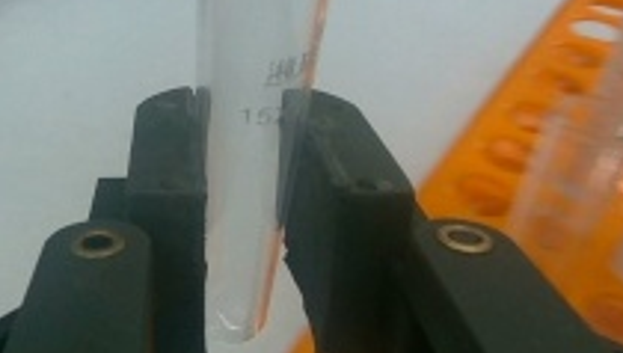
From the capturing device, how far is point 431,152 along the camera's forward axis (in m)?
0.293

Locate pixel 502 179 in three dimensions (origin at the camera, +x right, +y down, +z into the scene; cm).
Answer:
(5.8, 0.1, 21.4)

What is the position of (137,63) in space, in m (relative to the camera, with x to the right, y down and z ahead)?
(-0.092, -0.060, 0.330)

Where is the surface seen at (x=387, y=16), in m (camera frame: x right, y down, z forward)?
(0.041, -0.090, 0.371)

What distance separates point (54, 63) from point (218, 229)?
0.275 metres

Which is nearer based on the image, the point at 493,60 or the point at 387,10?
the point at 493,60

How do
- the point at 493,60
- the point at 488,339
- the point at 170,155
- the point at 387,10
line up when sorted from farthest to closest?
the point at 387,10, the point at 493,60, the point at 170,155, the point at 488,339

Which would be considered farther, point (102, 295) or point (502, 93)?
point (502, 93)

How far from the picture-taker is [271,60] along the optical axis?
0.075 m

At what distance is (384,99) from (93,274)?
0.861 ft

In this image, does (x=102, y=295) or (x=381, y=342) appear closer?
(x=102, y=295)

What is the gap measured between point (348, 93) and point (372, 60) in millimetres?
31

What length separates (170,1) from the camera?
1.235 ft

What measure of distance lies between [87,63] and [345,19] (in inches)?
5.73

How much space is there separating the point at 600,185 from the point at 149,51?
22.9 centimetres

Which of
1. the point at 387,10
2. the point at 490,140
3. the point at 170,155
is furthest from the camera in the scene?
the point at 387,10

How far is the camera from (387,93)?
0.321 m

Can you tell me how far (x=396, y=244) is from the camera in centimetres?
8.1

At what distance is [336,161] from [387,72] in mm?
257

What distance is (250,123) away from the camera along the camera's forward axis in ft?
0.264

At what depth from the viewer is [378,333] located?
0.283 ft

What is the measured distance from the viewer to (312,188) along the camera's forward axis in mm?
86

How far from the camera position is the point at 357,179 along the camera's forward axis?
8.0 centimetres
